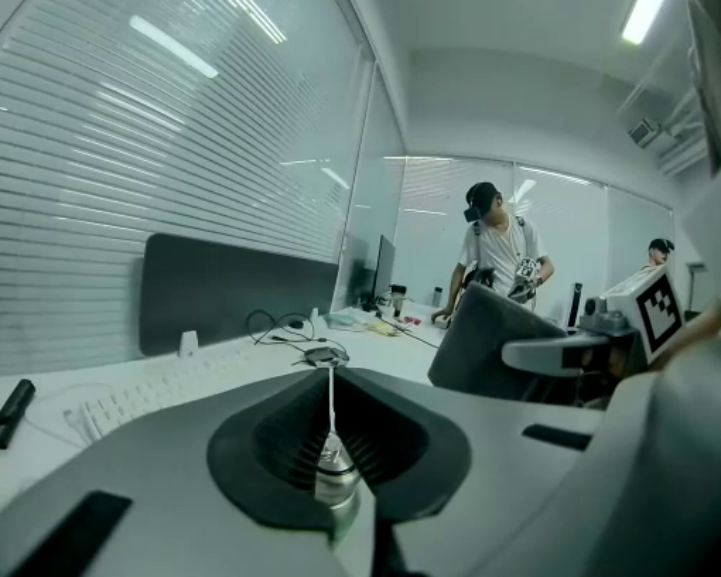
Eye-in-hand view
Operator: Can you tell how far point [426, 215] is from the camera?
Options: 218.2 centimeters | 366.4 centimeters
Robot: 218.2 centimeters
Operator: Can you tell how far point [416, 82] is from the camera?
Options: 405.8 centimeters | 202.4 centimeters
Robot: 202.4 centimeters
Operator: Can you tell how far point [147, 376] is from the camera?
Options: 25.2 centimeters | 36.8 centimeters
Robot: 25.2 centimeters
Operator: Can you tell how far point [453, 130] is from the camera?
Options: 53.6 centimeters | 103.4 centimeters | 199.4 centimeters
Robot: 199.4 centimeters
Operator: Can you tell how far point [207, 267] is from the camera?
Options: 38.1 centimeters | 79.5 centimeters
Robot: 38.1 centimeters
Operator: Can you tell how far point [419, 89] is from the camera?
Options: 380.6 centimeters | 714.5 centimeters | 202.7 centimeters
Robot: 202.7 centimeters
